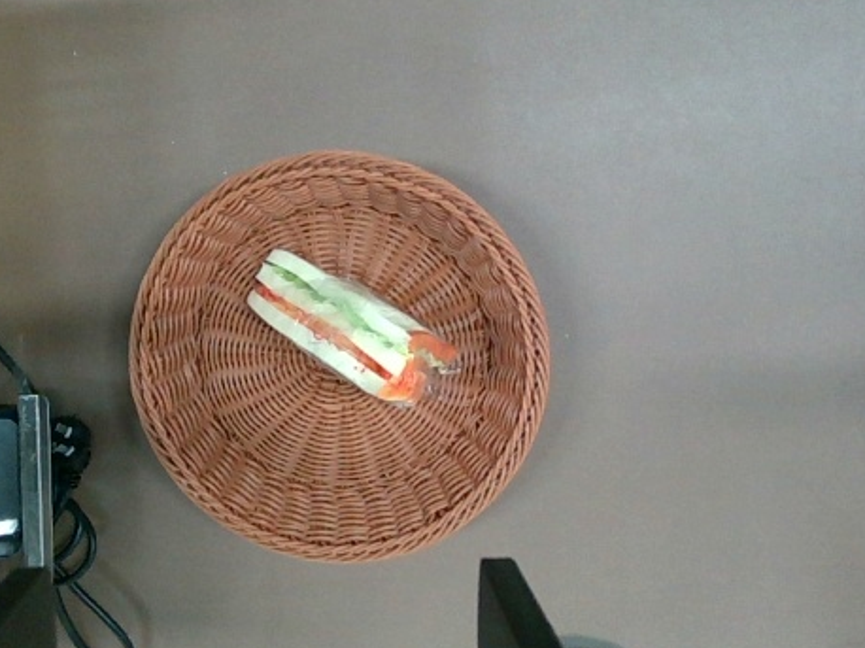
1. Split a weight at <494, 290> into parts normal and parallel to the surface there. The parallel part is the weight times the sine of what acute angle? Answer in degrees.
64°
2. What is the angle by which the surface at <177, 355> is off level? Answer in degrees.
59°
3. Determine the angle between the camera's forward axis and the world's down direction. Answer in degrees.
11°
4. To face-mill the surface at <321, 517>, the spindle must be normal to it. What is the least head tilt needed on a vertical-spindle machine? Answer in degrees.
54°
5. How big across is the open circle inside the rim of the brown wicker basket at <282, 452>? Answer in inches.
11 in
